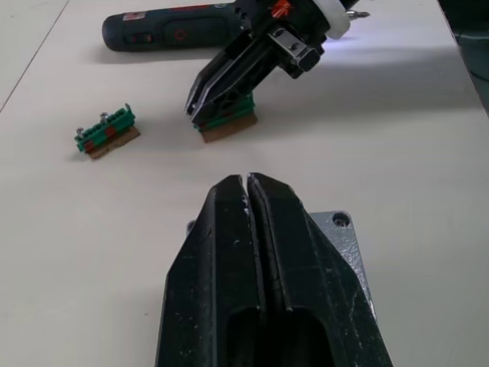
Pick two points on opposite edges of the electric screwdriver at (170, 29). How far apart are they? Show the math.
True size ≈ 3.5 cm
Edge pixels: (169, 8), (172, 49)
Size in pixels = √((172 − 169)² + (49 − 8)²) = 41 px
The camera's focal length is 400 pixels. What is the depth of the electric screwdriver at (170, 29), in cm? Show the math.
Distance from the camera = focal length × true size / size in pixels = 400 × 3.5 / 41 = 34.1 cm
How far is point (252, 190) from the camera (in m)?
0.089
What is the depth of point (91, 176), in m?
0.294
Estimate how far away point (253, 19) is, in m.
0.252
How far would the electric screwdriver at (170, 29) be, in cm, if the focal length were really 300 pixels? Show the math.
Distance from the camera = focal length × true size / size in pixels = 300 × 3.5 / 41 = 25.6 cm
